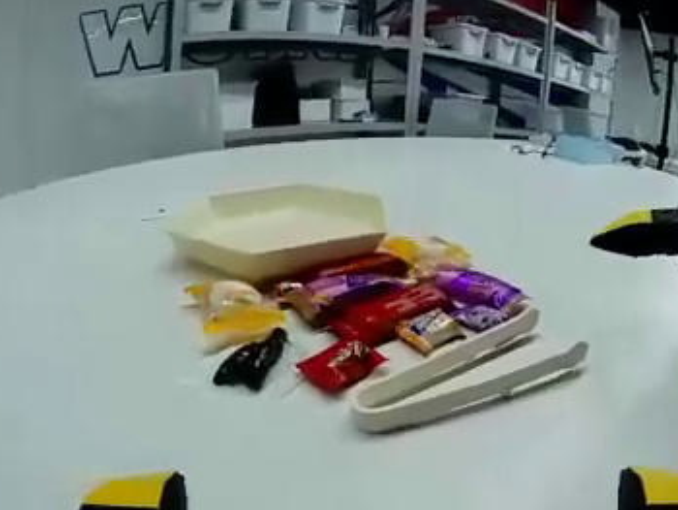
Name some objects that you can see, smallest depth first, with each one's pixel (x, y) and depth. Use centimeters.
1. black candy packet: [248, 365], 20.3 cm
2. red candy packet: [343, 365], 20.8 cm
3. beige plastic tongs: [471, 371], 22.6 cm
4. yellow candy packet: [235, 313], 23.6 cm
5. purple candy packet: [477, 318], 26.2 cm
6. purple candy packet: [463, 286], 29.3 cm
7. beige hexagonal tray: [277, 231], 39.6 cm
8. white chair: [142, 117], 91.2 cm
9. grey metal shelf: [295, 132], 214.8 cm
10. white storage bin: [463, 37], 243.1 cm
11. white chair: [456, 117], 248.6 cm
12. white storage bin: [500, 47], 261.2 cm
13. white storage bin: [527, 55], 283.9 cm
14. white storage bin: [562, 63], 312.2 cm
15. grey metal shelf: [531, 80], 317.9 cm

